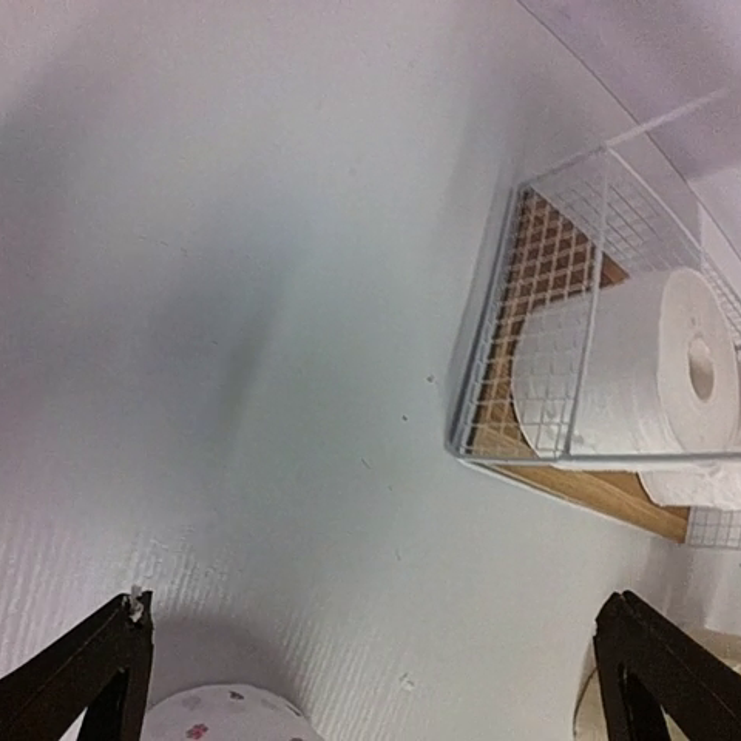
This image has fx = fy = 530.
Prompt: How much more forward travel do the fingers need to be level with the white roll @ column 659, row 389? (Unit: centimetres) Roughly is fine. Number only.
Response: 13

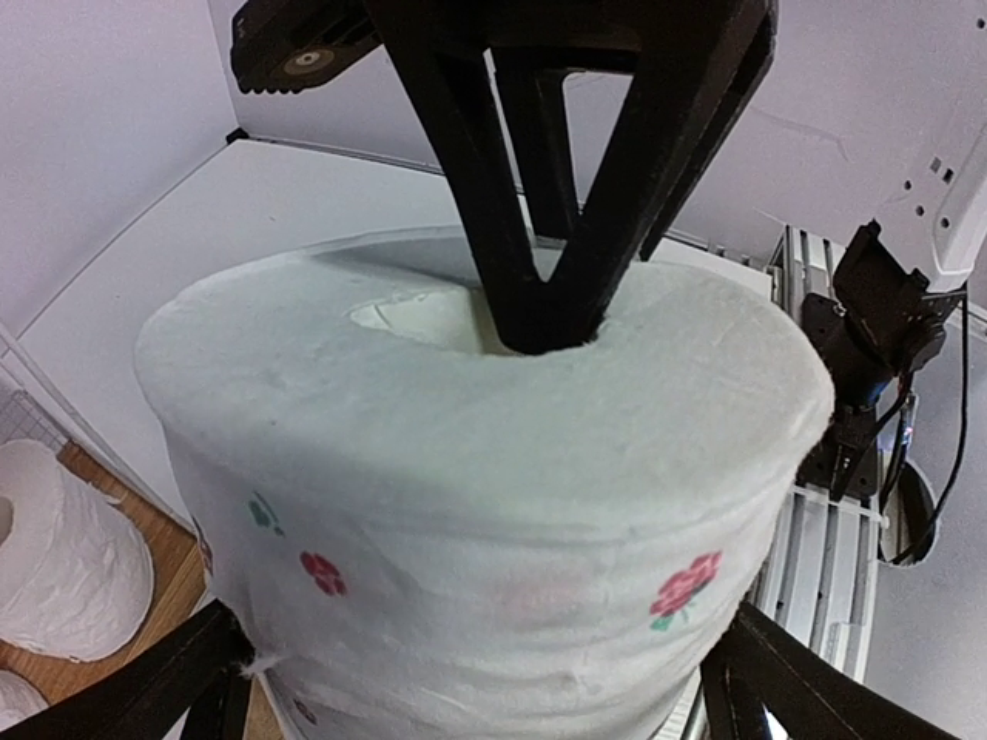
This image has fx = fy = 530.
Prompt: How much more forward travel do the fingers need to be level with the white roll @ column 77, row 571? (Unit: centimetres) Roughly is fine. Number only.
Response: 8

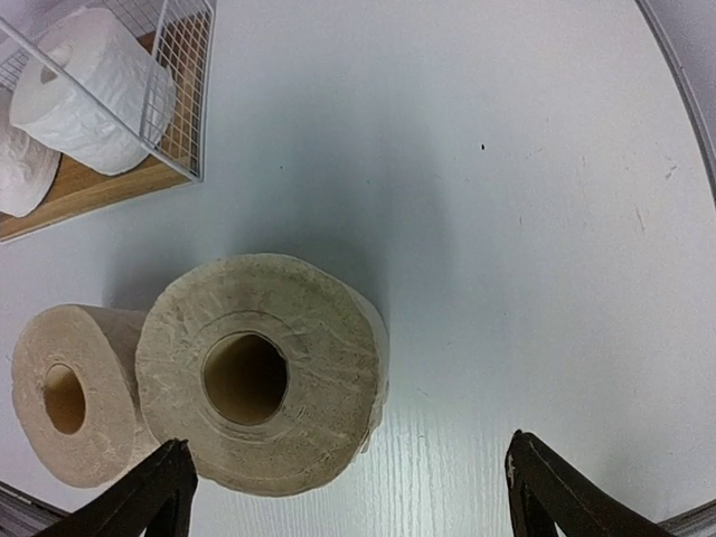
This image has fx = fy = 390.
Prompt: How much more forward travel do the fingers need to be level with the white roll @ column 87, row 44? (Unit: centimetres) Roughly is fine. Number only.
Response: 19

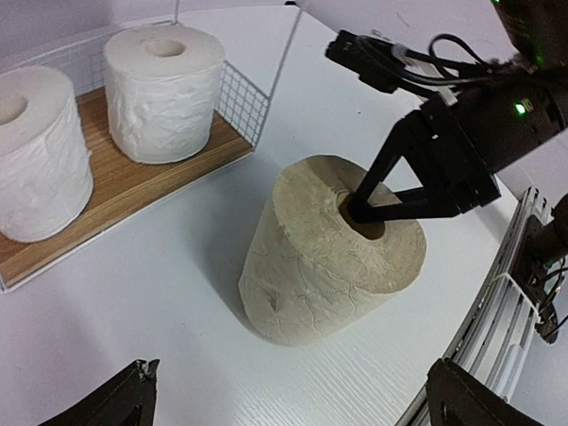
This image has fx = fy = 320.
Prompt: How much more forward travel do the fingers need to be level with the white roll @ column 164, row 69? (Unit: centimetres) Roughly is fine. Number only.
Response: 20

